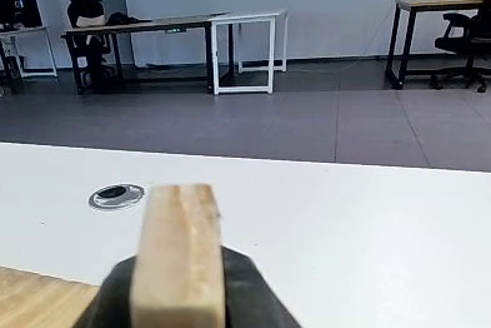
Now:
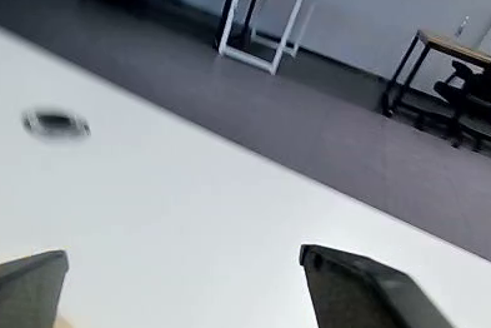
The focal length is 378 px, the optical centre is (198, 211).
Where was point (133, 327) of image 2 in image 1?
hidden
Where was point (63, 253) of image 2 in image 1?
moved
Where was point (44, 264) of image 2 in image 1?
on the gripper
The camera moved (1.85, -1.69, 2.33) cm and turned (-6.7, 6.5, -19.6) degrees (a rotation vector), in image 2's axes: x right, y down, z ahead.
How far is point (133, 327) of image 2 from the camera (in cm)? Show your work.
Same point in image 1: hidden, so can't triangulate
Depth ≈ 21.5 cm
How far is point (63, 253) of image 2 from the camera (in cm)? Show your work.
Same point in image 1: it moved, so can't triangulate
Depth ≈ 9.8 cm
